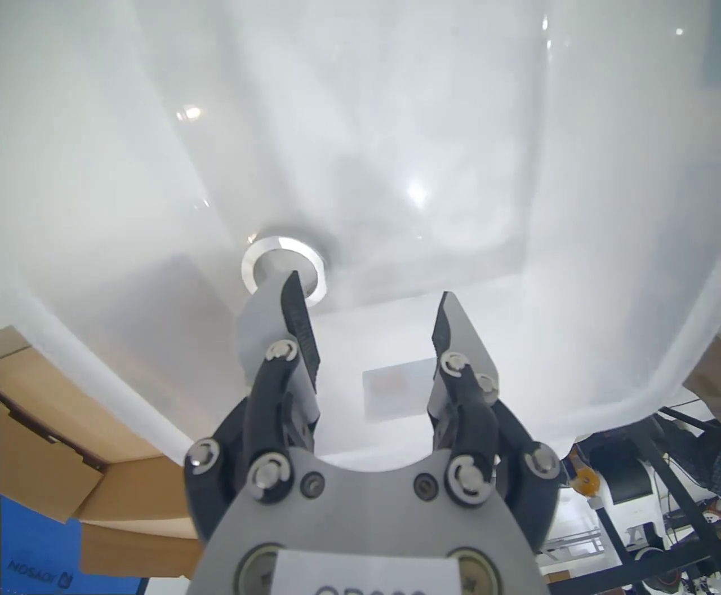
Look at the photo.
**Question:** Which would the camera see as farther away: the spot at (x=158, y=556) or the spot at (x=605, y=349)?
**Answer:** spot at (x=158, y=556)

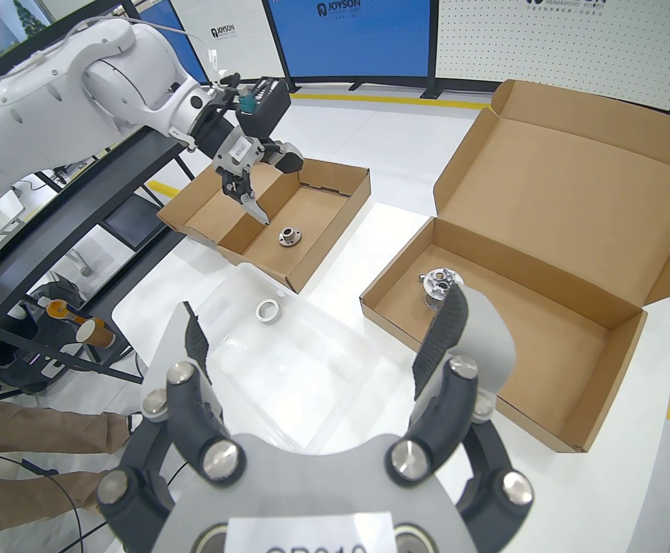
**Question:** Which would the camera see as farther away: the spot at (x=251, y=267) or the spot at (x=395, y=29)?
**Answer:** spot at (x=395, y=29)

